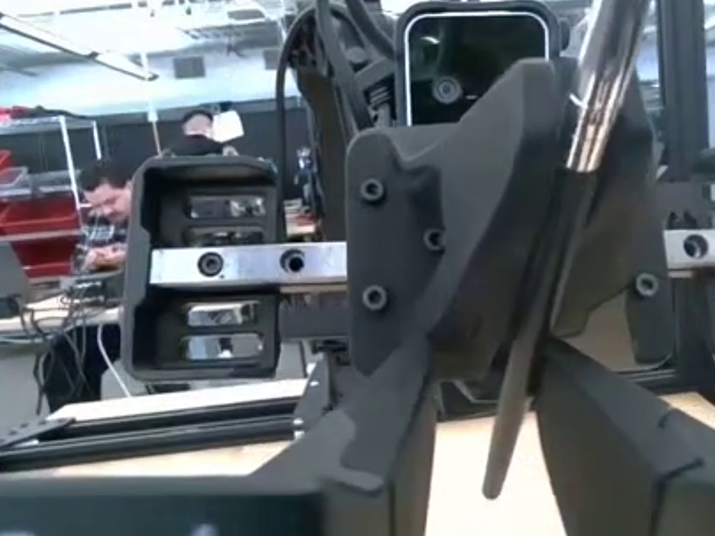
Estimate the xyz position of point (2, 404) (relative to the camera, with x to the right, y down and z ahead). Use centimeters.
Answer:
(-170.8, 66.5, 303.7)

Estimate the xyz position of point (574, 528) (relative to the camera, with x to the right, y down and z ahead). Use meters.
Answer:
(0.032, 0.038, 0.080)

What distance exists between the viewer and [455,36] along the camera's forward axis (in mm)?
174

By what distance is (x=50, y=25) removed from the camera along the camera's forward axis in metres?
4.550

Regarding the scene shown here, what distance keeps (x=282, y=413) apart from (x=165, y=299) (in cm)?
51.0

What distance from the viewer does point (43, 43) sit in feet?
14.844

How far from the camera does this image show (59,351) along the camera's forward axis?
1951 mm

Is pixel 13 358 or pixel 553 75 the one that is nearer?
pixel 553 75

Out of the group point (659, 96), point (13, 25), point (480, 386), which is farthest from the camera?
point (13, 25)

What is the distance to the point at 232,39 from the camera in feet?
15.040

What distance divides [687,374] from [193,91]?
15.184 feet

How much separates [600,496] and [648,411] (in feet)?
0.041

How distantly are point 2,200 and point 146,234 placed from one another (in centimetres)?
471.0

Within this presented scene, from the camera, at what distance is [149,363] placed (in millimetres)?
158

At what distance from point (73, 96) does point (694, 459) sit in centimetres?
523.5

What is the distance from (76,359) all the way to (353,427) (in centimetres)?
211.4

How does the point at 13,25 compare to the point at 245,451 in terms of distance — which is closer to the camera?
the point at 245,451

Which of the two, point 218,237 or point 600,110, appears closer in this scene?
point 600,110

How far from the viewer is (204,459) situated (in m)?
0.585

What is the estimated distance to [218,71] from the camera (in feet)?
15.150

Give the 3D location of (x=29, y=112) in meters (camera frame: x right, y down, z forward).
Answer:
(-2.359, -1.135, 4.505)

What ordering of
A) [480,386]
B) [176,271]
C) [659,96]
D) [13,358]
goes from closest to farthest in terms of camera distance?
1. [480,386]
2. [176,271]
3. [659,96]
4. [13,358]

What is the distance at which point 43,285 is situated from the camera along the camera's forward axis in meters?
2.208
